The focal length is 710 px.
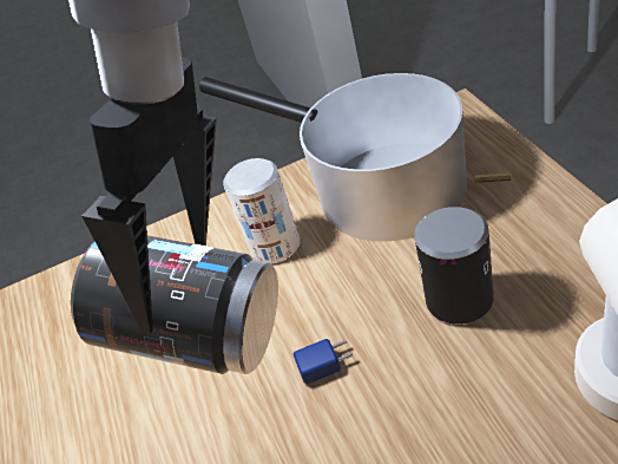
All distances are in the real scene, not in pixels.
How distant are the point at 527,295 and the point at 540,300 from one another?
0.015m

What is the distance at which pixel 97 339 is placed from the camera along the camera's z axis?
1.669ft

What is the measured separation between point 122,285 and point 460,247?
0.357 metres

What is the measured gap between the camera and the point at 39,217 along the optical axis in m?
2.202

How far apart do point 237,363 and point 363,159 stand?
0.560m

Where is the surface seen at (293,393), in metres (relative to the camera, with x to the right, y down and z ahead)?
(-0.017, 0.170, 0.741)

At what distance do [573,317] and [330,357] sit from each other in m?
0.256

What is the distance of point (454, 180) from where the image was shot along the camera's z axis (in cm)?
85.2

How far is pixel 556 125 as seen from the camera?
1.958 meters

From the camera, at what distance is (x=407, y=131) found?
98.5 cm

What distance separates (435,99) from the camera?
3.012ft

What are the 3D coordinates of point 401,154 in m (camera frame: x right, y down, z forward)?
(0.129, -0.108, 0.986)

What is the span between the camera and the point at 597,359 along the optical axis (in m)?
0.647

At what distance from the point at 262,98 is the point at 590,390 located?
54.2cm

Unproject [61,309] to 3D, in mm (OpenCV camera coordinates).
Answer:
(-319, 100, 919)

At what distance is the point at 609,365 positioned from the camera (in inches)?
24.90

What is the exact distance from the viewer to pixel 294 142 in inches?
86.06
